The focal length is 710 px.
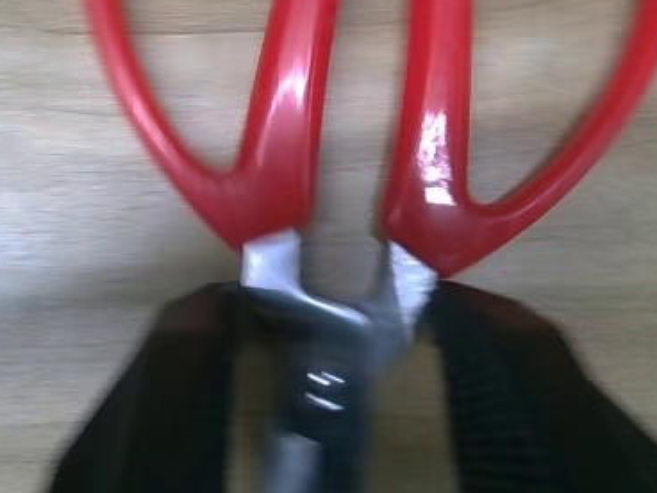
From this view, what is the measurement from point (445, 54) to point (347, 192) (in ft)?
0.077

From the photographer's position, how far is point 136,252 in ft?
0.335

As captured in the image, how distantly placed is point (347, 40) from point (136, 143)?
3.4 centimetres

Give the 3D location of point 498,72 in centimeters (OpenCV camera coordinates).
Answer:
(2.5, -2.6, 10.5)

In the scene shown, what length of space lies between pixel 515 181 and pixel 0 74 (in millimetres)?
77

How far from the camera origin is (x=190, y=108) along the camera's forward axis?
101mm

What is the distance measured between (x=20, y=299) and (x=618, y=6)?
0.327 feet

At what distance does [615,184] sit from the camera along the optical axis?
0.108m

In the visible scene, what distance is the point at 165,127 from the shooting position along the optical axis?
3.84 inches

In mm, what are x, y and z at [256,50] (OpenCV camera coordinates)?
(-11, -28, 101)

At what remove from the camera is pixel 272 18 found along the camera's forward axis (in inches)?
3.90

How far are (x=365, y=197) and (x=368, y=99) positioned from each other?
14 millimetres

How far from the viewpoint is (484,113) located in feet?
0.342

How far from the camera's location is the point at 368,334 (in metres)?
0.102

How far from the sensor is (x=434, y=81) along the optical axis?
0.099m

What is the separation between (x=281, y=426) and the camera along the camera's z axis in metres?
0.103

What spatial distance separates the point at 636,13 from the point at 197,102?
0.067 m

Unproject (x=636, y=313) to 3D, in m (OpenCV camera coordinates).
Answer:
(0.046, 0.010, 0.110)
